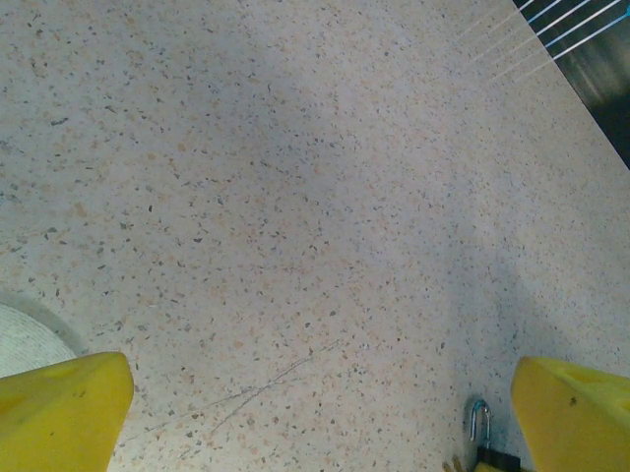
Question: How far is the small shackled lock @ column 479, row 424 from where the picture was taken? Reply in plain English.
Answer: The camera is separated from the small shackled lock @ column 479, row 424 by 0.277 m.

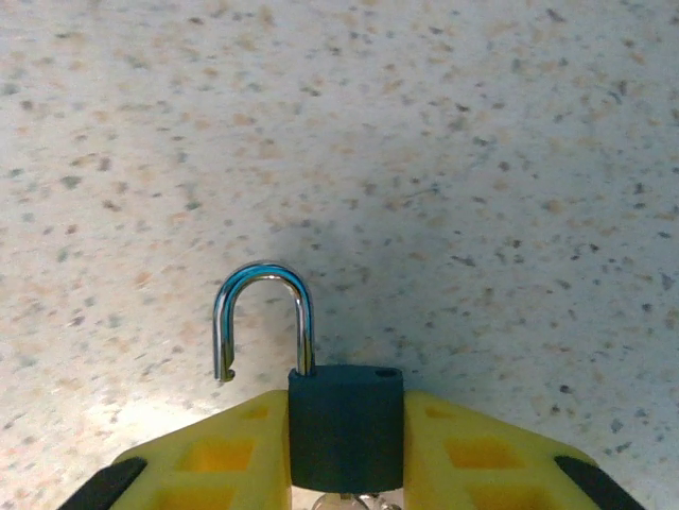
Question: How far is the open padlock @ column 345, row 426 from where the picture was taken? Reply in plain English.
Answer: The camera is separated from the open padlock @ column 345, row 426 by 0.082 m.

